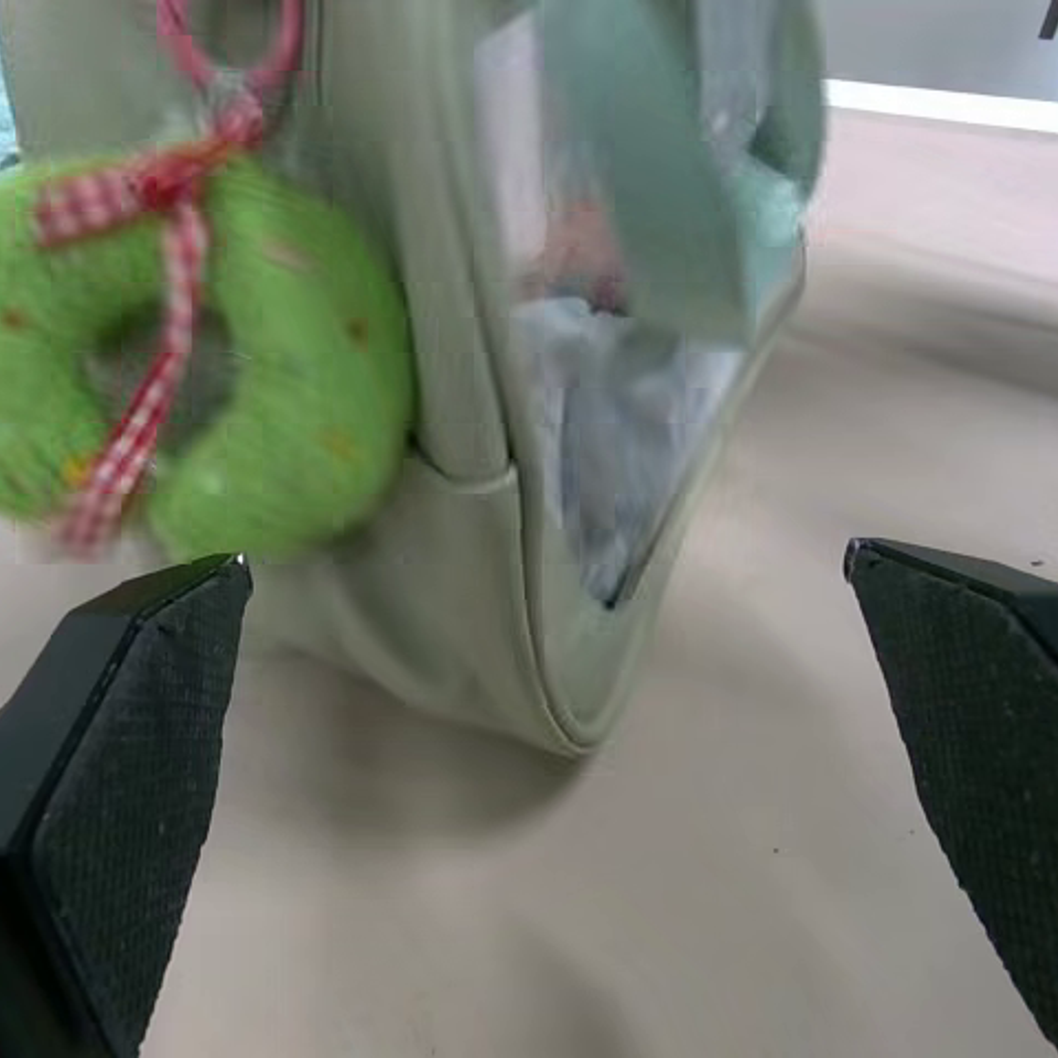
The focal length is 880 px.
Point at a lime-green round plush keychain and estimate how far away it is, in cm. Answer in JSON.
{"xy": [20, 281], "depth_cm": 11.1}
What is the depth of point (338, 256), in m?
0.11
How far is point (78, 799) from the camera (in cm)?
6.2
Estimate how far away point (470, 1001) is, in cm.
14.1
